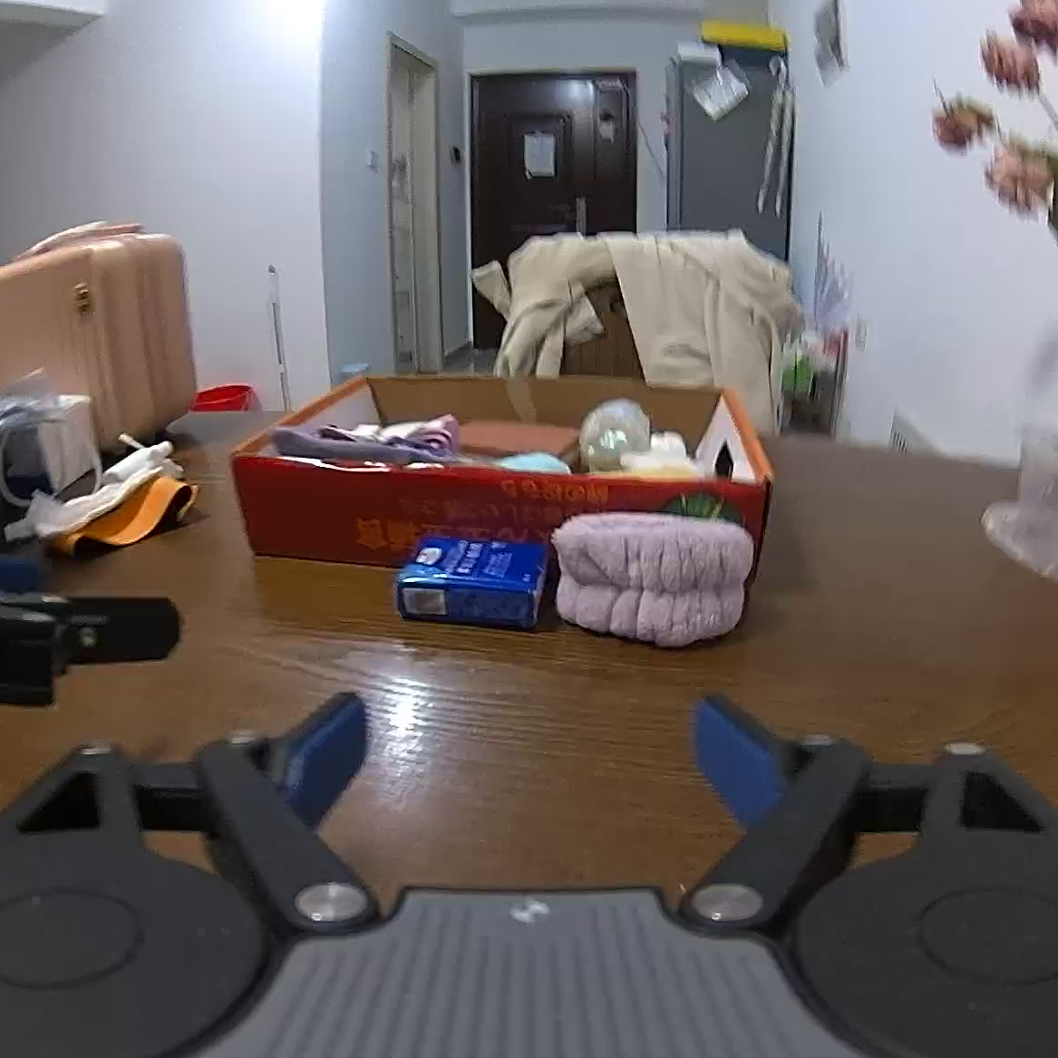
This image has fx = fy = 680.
Operator: Before I do anything, I need to know how wide the lilac cloth at (x=664, y=580) is. (Unit: mm) Answer in JSON.
Robot: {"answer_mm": 64}
Operator: Measure longest side of the lilac cloth at (x=664, y=580). (Unit: mm) Answer in JSON.
Robot: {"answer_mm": 94}
Operator: At what distance from the camera does the pink suitcase at (x=89, y=306) appear (mm)? Answer in JSON.
Robot: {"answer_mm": 537}
